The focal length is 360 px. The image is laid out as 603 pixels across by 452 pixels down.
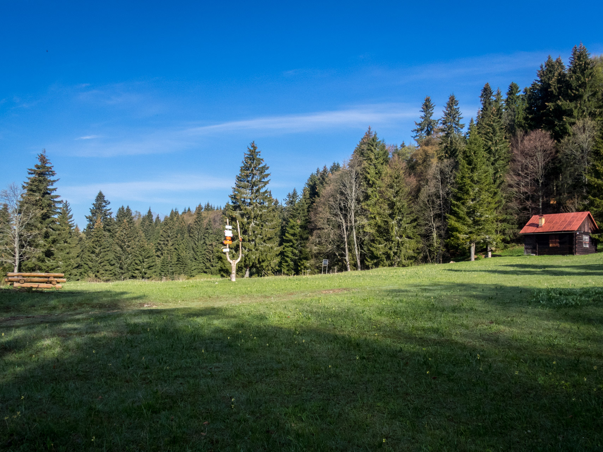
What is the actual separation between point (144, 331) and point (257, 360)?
14.2ft

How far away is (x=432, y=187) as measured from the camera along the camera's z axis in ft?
162

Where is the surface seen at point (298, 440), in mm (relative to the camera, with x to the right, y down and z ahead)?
(-30, 2670, 4449)

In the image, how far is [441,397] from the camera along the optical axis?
5.54m

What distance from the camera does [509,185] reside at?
53.8 meters

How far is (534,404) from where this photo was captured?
204 inches

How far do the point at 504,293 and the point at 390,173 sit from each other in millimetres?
33858

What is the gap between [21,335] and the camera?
31.5ft

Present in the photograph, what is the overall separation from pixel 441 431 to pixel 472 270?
28406 millimetres

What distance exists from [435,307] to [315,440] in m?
9.32

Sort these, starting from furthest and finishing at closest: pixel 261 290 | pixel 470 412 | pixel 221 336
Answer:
pixel 261 290, pixel 221 336, pixel 470 412

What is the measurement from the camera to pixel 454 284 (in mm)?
19994

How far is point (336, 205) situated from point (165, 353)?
1707 inches

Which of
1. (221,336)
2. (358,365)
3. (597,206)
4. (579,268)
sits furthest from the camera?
(597,206)

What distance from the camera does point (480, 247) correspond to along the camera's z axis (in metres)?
46.2

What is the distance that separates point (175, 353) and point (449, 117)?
2946 inches

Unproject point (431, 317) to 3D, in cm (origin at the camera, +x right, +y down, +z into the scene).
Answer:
(403, 282, 1106)

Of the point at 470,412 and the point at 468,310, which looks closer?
the point at 470,412

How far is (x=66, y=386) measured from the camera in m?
6.29

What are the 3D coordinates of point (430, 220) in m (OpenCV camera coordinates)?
(18.17, -0.74, 50.33)

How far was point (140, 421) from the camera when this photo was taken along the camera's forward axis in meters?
5.04

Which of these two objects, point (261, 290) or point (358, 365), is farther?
point (261, 290)

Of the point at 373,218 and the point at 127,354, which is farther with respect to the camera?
the point at 373,218
